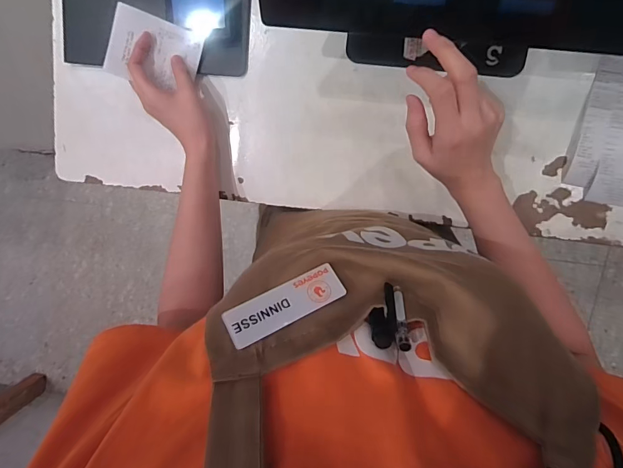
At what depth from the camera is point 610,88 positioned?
453 mm

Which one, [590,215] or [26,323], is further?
[26,323]

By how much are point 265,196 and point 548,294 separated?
344 mm

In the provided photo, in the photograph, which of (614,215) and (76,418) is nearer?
(76,418)

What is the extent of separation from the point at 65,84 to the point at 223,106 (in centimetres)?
21.4

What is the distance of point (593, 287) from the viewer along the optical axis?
1.36 meters

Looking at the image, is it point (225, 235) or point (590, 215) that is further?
point (225, 235)

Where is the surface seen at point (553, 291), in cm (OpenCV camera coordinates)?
(24.4, 5.7, 38.7)

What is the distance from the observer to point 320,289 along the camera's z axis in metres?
0.24

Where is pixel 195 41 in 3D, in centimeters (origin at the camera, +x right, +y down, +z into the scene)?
(-14.0, -23.3, 46.5)

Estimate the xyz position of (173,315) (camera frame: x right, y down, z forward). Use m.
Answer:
(-0.148, 0.087, 0.410)

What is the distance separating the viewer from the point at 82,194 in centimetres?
135.1

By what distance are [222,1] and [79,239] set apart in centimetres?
122.9

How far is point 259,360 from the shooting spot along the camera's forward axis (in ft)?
0.70

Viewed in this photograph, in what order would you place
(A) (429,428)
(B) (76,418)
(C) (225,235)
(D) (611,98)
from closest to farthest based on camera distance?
(A) (429,428) < (B) (76,418) < (D) (611,98) < (C) (225,235)

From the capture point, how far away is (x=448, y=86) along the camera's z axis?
30.2cm

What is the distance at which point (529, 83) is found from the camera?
45.6 cm

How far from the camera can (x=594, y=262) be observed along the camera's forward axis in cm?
133.7

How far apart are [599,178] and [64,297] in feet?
5.36

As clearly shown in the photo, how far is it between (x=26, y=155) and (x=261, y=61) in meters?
1.22

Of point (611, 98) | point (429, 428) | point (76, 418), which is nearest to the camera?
point (429, 428)

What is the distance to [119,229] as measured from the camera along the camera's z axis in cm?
139.0

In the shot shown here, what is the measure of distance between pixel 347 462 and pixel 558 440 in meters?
0.11
